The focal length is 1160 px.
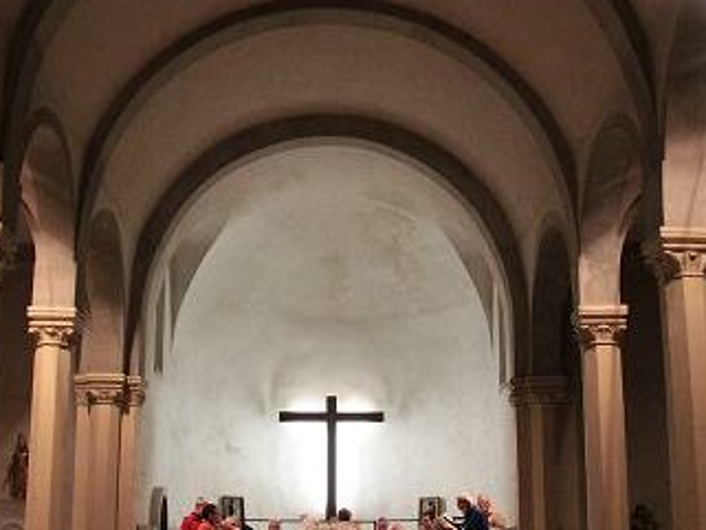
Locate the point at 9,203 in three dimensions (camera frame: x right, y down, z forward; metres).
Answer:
(-3.12, -0.56, 10.40)

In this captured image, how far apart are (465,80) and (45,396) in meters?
6.92

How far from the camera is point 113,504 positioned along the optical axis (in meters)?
16.6

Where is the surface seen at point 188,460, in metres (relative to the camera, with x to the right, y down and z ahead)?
(-3.60, 4.28, 25.12)

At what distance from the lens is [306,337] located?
27.8 meters

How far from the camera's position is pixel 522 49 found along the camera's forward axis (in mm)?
13691

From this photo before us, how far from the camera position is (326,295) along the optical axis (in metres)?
27.4

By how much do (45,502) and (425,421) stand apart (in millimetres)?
15614

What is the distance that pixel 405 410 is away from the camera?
27308 millimetres

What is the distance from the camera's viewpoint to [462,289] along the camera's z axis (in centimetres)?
2612

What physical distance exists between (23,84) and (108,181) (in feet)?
14.8

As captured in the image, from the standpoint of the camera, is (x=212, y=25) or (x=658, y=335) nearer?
(x=212, y=25)

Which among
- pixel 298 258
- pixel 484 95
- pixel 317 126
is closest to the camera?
pixel 484 95

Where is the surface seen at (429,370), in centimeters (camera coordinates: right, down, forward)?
(180, 247, 2714)

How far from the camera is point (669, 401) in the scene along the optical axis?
994 centimetres

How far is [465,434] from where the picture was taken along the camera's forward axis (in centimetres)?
2596

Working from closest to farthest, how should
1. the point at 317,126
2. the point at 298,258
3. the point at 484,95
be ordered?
the point at 484,95 < the point at 317,126 < the point at 298,258

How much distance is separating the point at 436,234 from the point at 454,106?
884 centimetres

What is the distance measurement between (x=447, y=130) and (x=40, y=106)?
7530 mm

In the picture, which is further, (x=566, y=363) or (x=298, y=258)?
(x=298, y=258)

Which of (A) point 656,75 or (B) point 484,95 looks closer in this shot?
(A) point 656,75

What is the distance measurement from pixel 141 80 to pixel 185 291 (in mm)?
9823

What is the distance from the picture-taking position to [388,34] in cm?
1518
